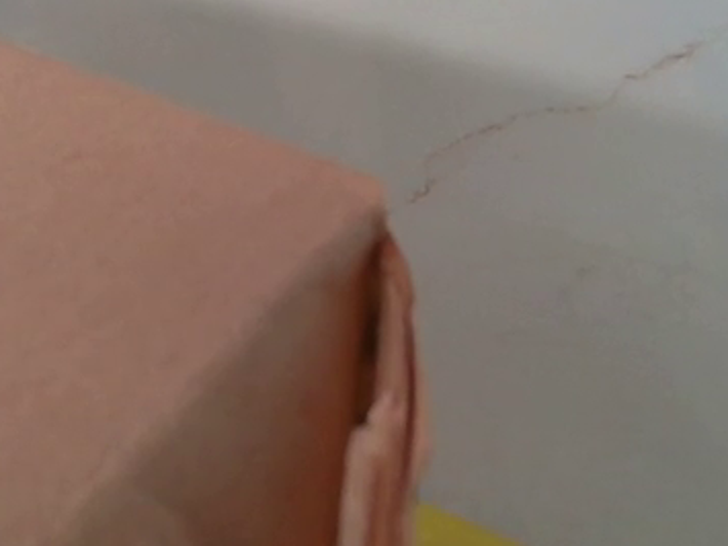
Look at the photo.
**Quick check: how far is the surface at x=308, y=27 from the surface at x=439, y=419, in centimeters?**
Around 10.3 cm.

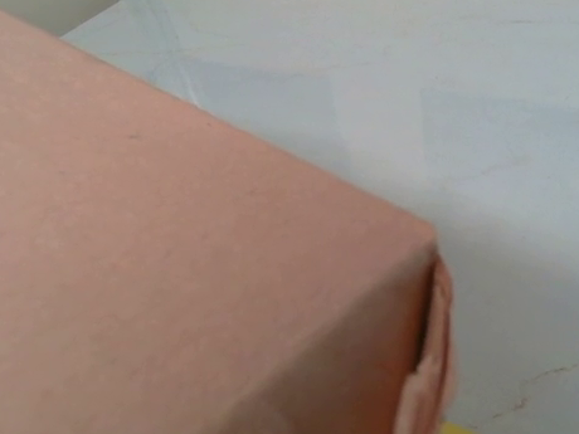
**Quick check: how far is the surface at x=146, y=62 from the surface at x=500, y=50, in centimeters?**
Around 30.0 cm.

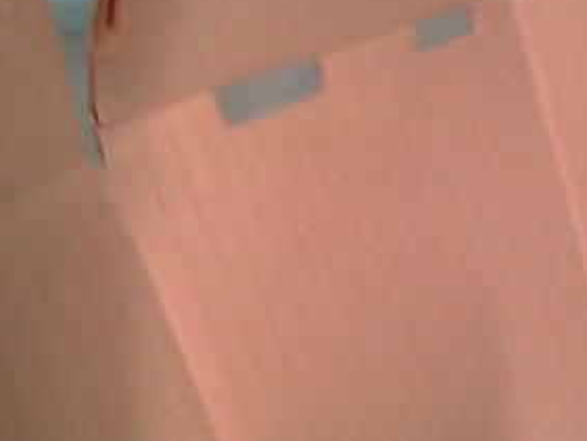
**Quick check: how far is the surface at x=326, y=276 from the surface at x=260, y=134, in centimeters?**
Around 2.1 cm.

